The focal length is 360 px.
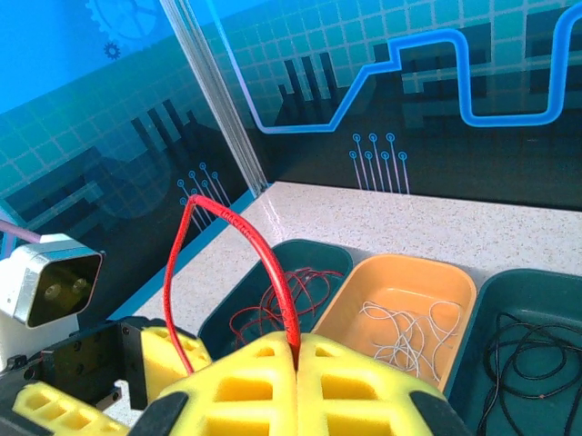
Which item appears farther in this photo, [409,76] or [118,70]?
[118,70]

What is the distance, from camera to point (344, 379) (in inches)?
2.80

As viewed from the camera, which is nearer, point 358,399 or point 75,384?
point 358,399

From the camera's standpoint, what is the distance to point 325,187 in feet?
2.79

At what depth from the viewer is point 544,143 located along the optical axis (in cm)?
51.9

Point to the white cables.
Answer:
(410, 317)

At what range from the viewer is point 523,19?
0.45 meters

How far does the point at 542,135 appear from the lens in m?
0.51

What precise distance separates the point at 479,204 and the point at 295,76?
1.401 ft

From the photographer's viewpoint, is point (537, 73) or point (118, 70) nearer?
point (537, 73)

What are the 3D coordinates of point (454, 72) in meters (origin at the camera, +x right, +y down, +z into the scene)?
(0.244, -0.226, 0.532)

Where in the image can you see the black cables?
[537,350]

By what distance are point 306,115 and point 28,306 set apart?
654 millimetres

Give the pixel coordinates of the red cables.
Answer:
(283,295)

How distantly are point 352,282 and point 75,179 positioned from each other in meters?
0.54

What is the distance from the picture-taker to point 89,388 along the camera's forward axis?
227 millimetres

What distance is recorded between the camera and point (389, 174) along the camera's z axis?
722 millimetres

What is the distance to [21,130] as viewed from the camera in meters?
0.59

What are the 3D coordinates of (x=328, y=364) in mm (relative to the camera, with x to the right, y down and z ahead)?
(7, 29, 73)

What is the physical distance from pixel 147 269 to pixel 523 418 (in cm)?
71.5
